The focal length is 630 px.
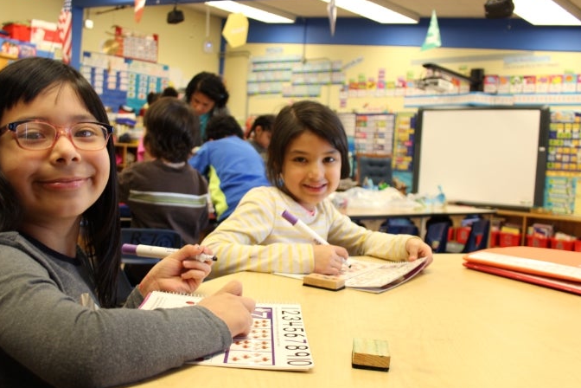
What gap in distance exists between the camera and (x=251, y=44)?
31.4 feet

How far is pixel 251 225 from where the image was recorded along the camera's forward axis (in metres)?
1.70

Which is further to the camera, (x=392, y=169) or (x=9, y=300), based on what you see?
(x=392, y=169)

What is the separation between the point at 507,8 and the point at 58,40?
4933mm

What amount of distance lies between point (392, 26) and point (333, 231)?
6836 mm

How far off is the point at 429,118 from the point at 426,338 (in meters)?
7.29

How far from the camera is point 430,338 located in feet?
3.31

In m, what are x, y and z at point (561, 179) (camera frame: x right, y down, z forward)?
(3.07, -0.16, 7.31)

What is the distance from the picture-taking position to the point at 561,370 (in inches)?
35.0

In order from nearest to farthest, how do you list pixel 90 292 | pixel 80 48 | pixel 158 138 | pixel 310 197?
1. pixel 90 292
2. pixel 310 197
3. pixel 158 138
4. pixel 80 48

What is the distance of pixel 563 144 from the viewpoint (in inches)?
287

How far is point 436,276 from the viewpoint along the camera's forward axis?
156 centimetres

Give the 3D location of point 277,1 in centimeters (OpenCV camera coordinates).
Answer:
(-17, -240, 798)

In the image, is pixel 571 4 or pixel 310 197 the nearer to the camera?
pixel 310 197

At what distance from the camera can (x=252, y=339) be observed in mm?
913

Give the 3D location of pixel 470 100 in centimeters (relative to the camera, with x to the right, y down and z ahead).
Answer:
(218, -113, 778)

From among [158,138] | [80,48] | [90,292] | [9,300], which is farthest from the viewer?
[80,48]

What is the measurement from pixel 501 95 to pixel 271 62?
3331 mm

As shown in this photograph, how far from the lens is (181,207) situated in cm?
283

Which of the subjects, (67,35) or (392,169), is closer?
(67,35)

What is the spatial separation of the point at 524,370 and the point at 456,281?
0.63m

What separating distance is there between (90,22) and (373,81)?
3.72 metres

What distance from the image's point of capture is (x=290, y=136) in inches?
74.0
